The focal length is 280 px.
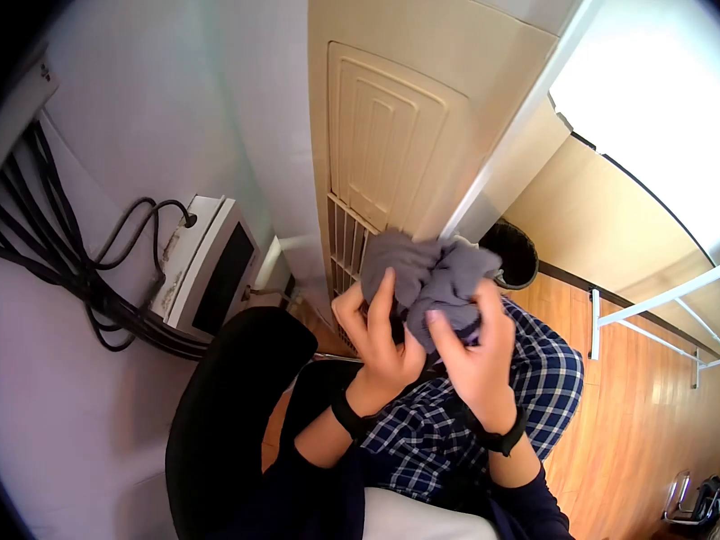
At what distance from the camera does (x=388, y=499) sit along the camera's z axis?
0.702ft

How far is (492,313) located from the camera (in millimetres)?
180

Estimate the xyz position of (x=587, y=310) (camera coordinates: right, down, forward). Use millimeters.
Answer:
(1294, 205, 1184)

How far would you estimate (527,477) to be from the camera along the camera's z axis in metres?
0.221

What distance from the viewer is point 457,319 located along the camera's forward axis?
0.183 m

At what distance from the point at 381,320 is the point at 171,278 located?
30.2 centimetres

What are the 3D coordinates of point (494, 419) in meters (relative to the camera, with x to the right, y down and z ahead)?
(0.121, 0.135, 0.205)

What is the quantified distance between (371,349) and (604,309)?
1.801 metres

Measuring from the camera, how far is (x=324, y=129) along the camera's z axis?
172mm

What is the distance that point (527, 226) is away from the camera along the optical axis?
93.5 cm

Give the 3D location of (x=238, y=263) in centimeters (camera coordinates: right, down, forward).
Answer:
(-21.1, -1.5, 45.4)

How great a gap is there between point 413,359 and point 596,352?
146.9 cm

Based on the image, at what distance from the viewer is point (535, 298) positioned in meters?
1.178

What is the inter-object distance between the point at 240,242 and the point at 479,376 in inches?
15.77

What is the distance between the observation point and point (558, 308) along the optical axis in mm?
1145

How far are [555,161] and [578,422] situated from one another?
3.986ft

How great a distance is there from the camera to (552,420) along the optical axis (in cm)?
27.5
